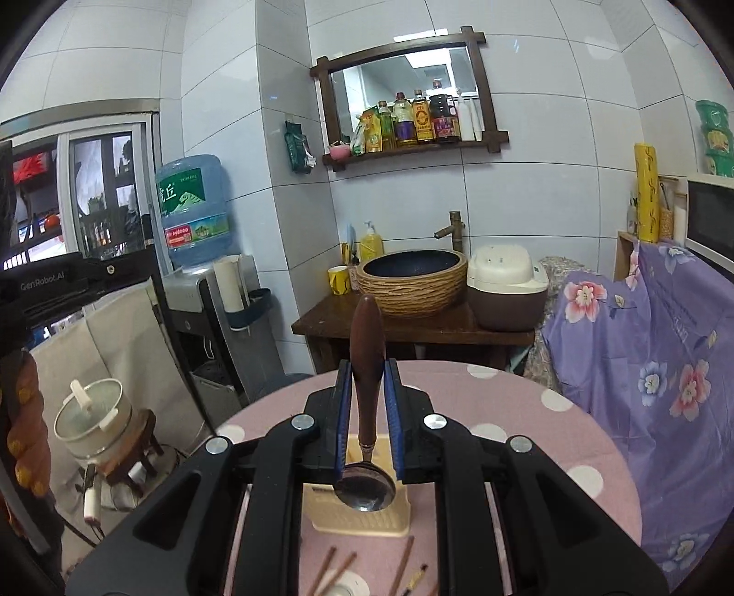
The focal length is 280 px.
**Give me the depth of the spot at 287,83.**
~87.0 centimeters

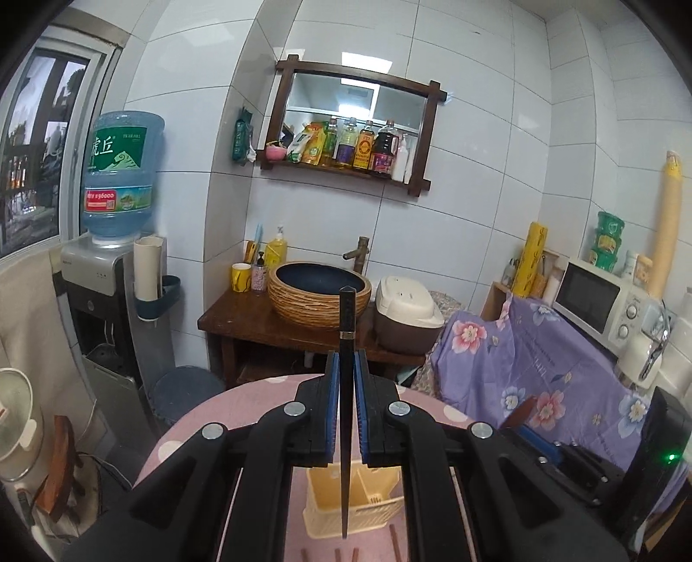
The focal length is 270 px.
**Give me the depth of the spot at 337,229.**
~117.3 centimeters

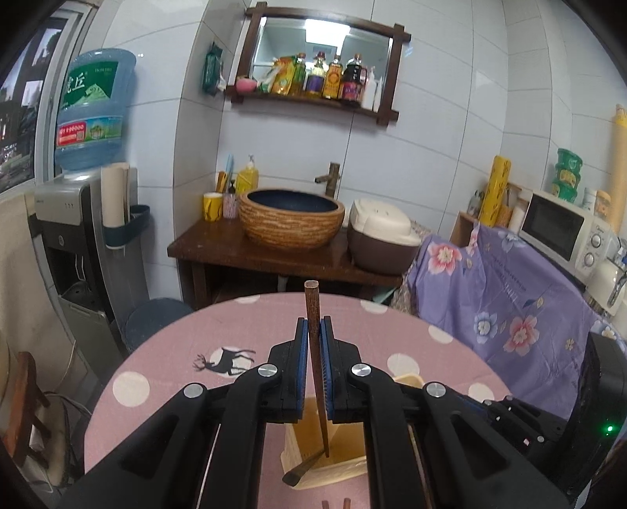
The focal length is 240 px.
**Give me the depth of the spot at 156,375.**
~30.0 centimeters

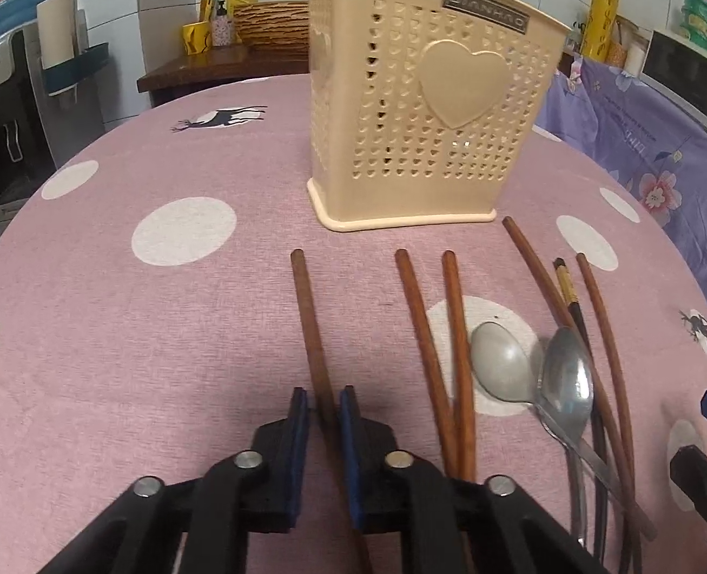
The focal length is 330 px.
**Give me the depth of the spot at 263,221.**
~19.8 centimeters

